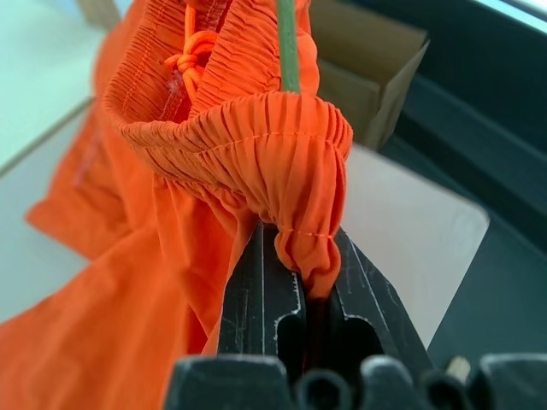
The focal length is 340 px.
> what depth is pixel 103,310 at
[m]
Roughly 0.235 m from the viewpoint.
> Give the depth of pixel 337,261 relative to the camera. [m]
Maybe 0.064 m.
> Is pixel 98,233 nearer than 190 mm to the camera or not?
No
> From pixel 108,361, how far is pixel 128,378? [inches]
Around 0.8 in.
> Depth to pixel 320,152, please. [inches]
2.5 in or so.
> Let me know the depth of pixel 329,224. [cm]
It's 6.5 cm away.
